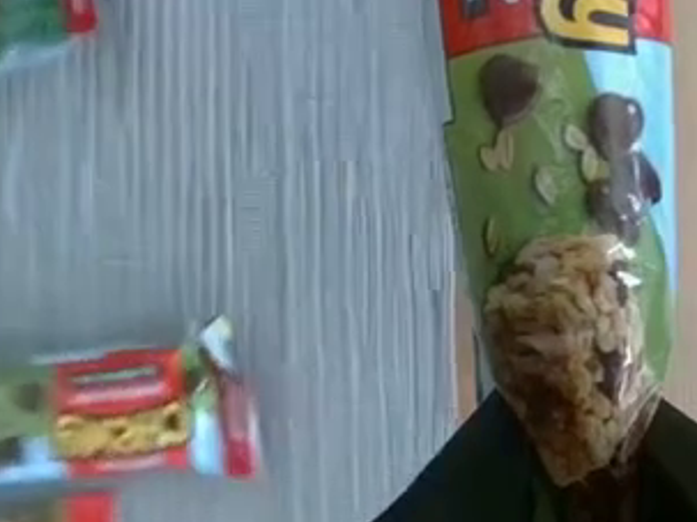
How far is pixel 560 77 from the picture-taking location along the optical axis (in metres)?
0.082

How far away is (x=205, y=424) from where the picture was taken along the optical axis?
20.9cm

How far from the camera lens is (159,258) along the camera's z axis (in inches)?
8.82

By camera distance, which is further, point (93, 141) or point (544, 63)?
point (93, 141)

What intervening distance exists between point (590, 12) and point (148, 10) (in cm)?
17.8

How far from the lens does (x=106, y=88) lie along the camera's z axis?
0.231 m

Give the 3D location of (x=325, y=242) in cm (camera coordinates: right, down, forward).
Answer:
(-0.5, -0.5, 22.0)

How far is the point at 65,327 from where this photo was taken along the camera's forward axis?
22.4 cm

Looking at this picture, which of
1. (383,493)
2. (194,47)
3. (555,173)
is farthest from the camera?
(194,47)

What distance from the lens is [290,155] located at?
224 mm

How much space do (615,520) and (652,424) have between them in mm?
12

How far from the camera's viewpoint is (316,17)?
0.747 feet

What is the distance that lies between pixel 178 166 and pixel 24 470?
0.091 m

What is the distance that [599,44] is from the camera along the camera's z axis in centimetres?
8.2

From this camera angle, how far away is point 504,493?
2.64 inches

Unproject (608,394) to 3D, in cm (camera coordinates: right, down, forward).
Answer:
(2.9, 1.5, 7.9)

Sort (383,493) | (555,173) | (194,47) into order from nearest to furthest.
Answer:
(555,173) < (383,493) < (194,47)

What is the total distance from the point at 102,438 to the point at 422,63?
0.448ft

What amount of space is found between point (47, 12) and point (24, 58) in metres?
0.016

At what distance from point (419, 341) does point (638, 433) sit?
13.6 cm

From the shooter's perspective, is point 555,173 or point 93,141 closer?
point 555,173

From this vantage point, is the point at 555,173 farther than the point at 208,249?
No

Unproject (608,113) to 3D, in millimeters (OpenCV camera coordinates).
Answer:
(29, -17, 81)
